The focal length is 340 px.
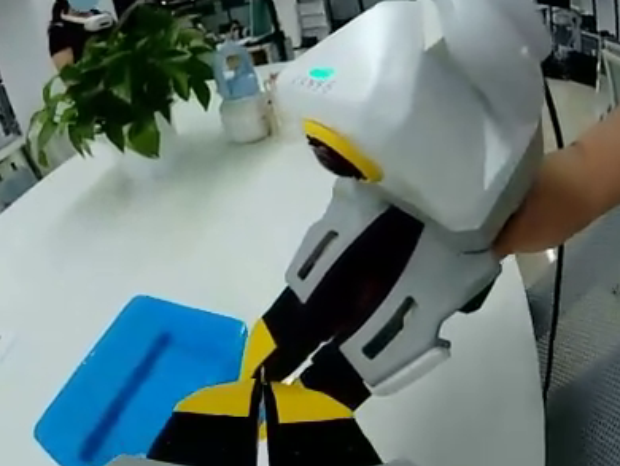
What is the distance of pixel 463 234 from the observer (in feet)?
0.316

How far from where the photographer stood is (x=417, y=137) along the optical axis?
72 mm

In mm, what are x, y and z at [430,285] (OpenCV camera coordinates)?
(43, 19, 113)

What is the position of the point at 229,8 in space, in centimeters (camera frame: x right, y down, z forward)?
(-111.7, -339.9, 415.2)

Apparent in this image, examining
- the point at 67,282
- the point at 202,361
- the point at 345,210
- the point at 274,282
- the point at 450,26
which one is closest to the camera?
the point at 450,26

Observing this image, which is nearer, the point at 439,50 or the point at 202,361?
the point at 439,50

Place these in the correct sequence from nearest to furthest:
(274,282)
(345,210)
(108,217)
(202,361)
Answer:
1. (345,210)
2. (202,361)
3. (274,282)
4. (108,217)

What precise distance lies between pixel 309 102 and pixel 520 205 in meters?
0.080

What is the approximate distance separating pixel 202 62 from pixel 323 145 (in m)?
0.553

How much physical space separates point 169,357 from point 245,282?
11.5 centimetres

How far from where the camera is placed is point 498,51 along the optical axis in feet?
0.198

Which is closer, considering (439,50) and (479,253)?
(439,50)

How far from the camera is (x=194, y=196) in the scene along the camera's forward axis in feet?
1.711

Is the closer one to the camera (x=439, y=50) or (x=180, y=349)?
(x=439, y=50)

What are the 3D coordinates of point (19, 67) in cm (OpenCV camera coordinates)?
(-249.3, -144.3, 183.0)

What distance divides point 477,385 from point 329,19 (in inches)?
231.98

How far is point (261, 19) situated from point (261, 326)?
1.906m

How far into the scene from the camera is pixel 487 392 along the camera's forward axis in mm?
213

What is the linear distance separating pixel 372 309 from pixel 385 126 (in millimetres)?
77

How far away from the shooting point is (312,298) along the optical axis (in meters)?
0.149

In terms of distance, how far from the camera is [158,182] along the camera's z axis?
1.950ft

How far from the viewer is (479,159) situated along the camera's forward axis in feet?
0.252

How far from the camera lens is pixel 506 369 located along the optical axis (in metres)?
0.222
